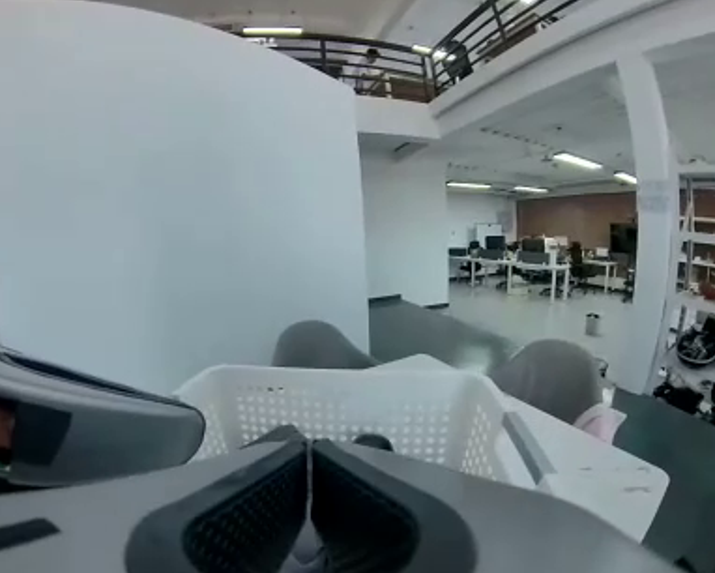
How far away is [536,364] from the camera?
88.2 cm

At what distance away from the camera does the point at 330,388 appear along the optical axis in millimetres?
346

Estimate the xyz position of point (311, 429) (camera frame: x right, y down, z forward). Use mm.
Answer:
(-59, 195, 353)

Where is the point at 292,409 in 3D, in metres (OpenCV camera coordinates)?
(-0.084, 0.165, 0.353)

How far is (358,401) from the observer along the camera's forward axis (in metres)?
0.34

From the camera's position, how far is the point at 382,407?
34.0cm

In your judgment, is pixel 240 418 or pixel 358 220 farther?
pixel 358 220

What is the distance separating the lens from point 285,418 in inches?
14.02

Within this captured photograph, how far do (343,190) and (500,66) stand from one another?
2.26 metres

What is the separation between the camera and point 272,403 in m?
0.36

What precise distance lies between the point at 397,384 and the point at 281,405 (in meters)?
0.16

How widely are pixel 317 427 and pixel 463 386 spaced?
0.642 feet

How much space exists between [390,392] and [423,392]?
41 millimetres

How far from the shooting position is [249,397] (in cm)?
35.8

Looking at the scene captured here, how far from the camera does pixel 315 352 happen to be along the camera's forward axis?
1051mm

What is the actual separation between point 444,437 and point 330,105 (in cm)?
175.8

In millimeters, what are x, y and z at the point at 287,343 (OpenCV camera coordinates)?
(-258, 212, 1014)

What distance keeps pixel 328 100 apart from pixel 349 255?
0.94m

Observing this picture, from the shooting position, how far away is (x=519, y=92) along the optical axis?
227.9cm

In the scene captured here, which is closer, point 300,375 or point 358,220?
point 300,375
